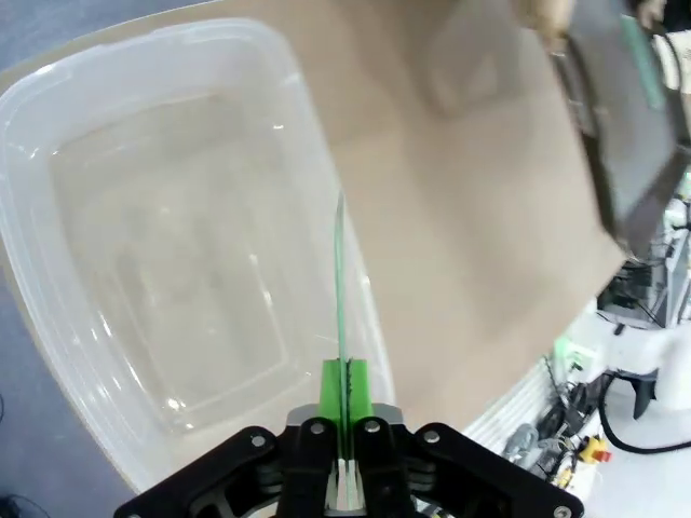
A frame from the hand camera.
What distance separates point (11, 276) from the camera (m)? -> roughly 0.228m
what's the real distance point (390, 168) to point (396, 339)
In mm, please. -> roughly 187mm
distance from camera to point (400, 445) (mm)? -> roughly 102mm
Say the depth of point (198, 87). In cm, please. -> roughly 28.0cm
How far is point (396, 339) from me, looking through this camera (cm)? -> roughly 42.9cm
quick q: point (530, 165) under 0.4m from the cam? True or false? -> false
